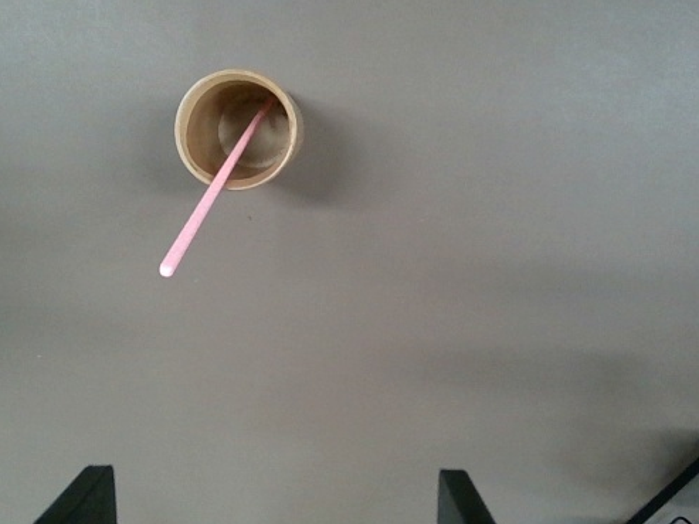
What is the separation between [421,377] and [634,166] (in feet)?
0.90

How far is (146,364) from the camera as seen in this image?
540 mm

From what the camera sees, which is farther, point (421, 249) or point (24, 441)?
point (24, 441)

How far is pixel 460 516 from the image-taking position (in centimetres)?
12.3

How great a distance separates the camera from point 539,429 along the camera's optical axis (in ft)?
1.86

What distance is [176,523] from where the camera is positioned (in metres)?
0.59

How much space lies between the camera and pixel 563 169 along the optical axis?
0.51 meters

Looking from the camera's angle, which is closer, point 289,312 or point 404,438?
point 289,312

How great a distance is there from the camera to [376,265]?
1.712 ft

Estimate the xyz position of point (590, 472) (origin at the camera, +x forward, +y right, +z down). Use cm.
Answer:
(58.1, 25.3, 22.2)

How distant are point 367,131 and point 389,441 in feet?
1.03

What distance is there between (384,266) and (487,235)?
9.8 centimetres

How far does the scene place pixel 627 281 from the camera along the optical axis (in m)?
0.53

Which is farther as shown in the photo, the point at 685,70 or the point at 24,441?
the point at 24,441

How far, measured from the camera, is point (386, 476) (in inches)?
22.74

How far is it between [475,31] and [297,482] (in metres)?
0.47

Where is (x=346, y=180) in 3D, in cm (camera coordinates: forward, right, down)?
(50.3, -0.3, -7.4)
